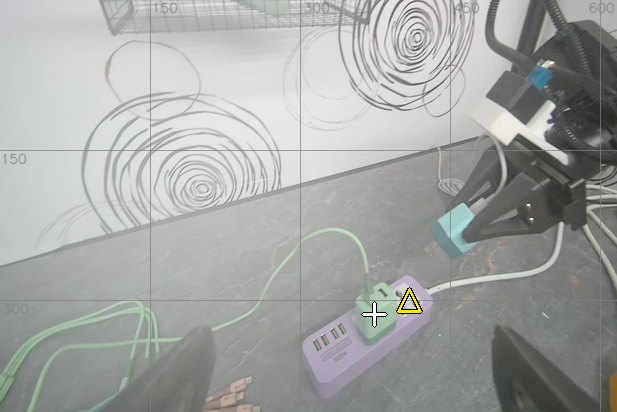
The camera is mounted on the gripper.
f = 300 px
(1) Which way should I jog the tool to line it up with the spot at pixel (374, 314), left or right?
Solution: right
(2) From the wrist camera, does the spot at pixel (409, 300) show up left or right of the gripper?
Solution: right
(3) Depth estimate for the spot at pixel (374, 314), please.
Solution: about 11.8 inches
